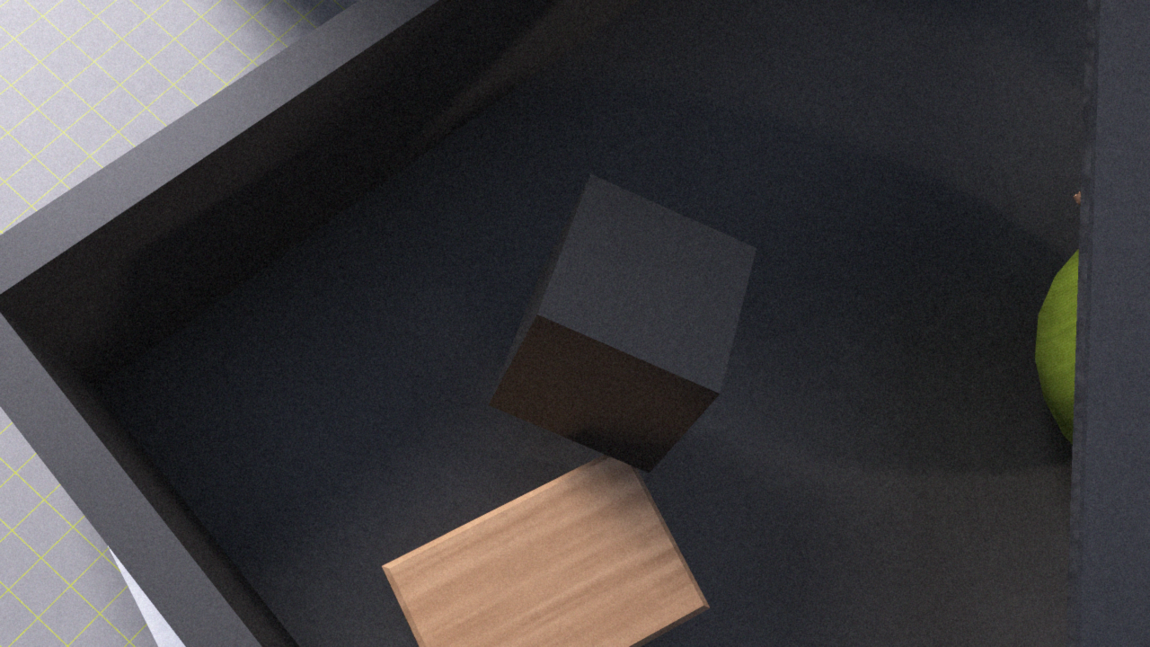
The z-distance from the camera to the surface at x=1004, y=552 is 0.297 m.
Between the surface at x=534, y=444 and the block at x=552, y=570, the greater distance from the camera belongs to the surface at x=534, y=444.
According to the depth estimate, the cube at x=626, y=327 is 0.220 m from the camera.
